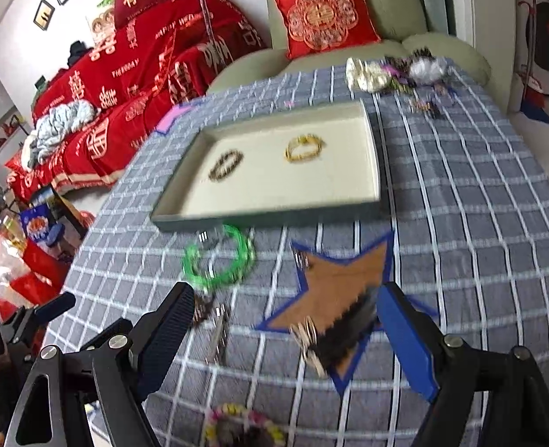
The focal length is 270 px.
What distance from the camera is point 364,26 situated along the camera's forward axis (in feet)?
2.776

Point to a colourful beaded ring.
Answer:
(246, 438)

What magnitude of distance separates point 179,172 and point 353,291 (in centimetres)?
31.3

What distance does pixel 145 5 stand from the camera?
120.0 centimetres

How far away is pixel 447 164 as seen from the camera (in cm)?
27.9

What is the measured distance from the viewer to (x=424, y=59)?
37.9 cm

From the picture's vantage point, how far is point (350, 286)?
235 mm

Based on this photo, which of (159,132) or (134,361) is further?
(159,132)

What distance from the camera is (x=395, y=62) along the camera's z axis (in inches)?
16.82

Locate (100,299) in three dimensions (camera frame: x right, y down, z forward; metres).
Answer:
(-0.257, 0.112, 0.326)

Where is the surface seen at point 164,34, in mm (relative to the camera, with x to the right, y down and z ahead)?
(-722, -1194, 1314)

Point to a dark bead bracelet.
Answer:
(226, 165)

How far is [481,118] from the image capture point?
1.017 feet

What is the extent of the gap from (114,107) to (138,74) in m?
0.317

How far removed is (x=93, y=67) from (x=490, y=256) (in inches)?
96.69

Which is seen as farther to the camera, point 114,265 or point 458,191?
point 114,265

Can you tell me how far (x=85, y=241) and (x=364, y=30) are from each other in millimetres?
1174

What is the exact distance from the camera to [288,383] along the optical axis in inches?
7.76

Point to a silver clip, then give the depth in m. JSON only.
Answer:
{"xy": [220, 332], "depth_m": 0.244}

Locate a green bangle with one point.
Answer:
[220,259]

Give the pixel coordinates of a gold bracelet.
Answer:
[303,147]

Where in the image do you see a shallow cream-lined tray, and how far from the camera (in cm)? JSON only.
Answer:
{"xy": [266, 218], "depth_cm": 28.9}

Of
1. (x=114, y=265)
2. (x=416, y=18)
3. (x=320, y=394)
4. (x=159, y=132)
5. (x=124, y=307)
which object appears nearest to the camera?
(x=320, y=394)
